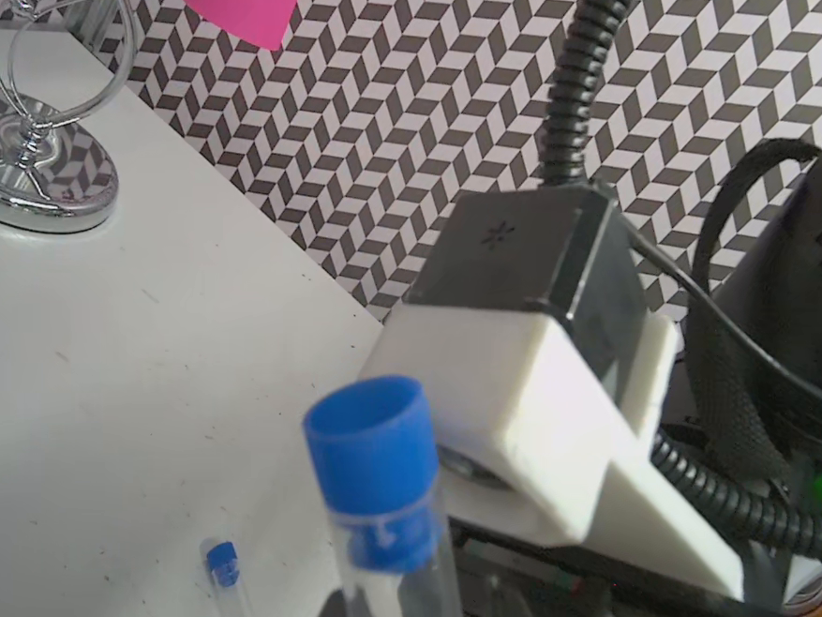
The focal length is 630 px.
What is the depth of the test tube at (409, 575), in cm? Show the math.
True size ≈ 1.3 cm
Opposite edges: (343, 587), (454, 568)
Apparent size = √((454 - 343)² + (587 - 568)²) = 113 px
Depth = focal length × true size / apparent size = 630 × 1.3 / 113 = 7.2 cm
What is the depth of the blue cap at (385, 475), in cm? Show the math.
True size ≈ 1.3 cm
Opposite edges: (321, 490), (438, 463)
Apparent size = √((438 - 321)² + (490 - 463)²) = 120 px
Depth = focal length × true size / apparent size = 630 × 1.3 / 120 = 6.8 cm
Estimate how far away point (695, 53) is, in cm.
60.4
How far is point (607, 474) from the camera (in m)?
0.099
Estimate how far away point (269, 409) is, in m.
0.491
